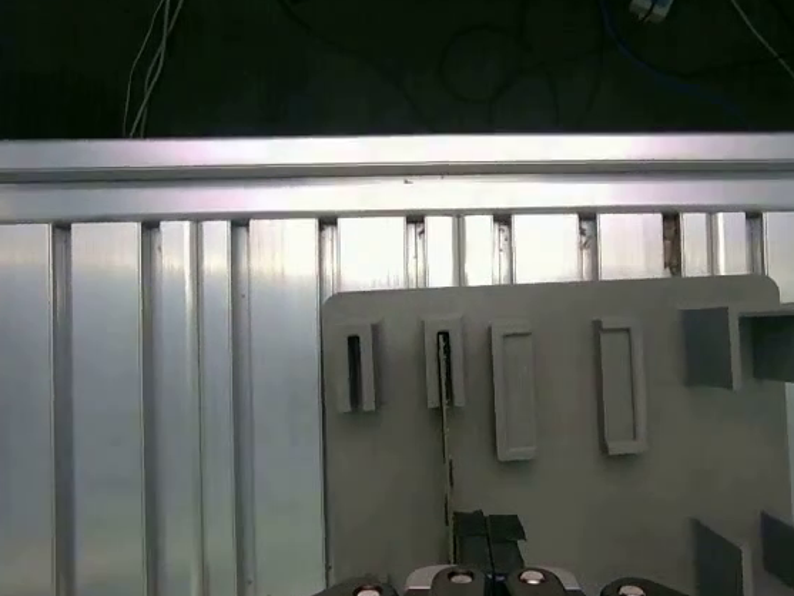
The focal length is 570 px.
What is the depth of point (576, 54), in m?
1.108
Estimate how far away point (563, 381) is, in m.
0.251
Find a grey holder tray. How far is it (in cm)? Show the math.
Position in the image: (617, 408)
Edge pixels: (325, 464), (787, 451)
Apparent size = √((787 − 325)² + (464 − 451)²) = 462 px
Physical size ≈ 20.9 cm
Distance = focal length × physical size ÷ apparent size = 570 × 20.9 ÷ 462 = 25.8 cm
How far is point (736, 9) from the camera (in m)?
1.124
